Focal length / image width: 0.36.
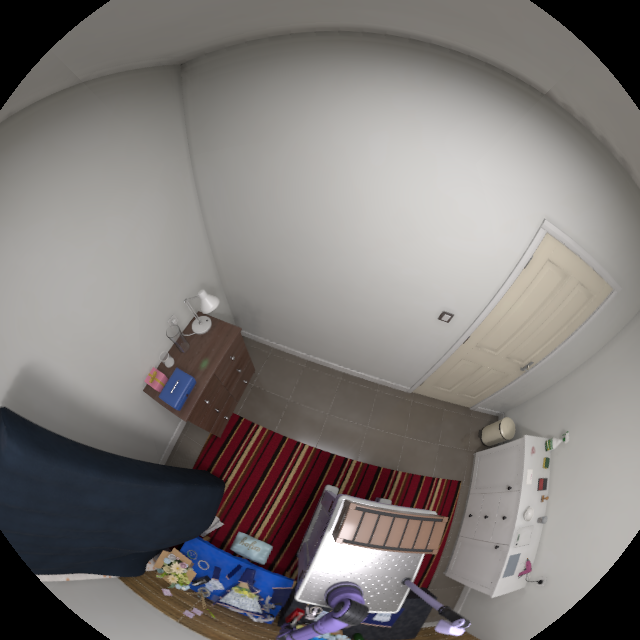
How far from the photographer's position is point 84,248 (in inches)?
25.12

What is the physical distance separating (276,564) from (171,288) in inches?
94.68

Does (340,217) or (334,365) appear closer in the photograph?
(340,217)

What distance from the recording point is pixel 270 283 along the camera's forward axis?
1.717 m

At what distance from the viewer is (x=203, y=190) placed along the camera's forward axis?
122.1 centimetres

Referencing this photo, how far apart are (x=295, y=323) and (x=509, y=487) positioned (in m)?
2.371

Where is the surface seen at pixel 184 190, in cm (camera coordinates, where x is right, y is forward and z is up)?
(-86.8, 113.6, 83.0)

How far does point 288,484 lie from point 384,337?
1.515 meters

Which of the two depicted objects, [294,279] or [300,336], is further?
[300,336]

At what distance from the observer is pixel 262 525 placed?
137.5 centimetres

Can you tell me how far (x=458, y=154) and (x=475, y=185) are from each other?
0.159 m

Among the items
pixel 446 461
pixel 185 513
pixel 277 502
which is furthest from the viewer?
pixel 446 461

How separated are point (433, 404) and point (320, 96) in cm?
270.2

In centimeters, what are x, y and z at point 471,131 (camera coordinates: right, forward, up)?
(60.9, 55.9, 75.8)

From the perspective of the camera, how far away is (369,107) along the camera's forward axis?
25.43 inches

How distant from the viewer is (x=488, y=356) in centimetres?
145.8

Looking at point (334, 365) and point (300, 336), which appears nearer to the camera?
point (300, 336)

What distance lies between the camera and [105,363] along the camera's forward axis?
91.7cm

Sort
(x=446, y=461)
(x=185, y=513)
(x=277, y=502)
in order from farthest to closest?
1. (x=446, y=461)
2. (x=277, y=502)
3. (x=185, y=513)

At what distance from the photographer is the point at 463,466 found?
1.728 meters

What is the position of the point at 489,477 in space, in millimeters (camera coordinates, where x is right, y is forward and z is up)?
(1565, 1359, -1454)

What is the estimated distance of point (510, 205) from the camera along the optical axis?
2.309ft

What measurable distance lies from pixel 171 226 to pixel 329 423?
6.780ft
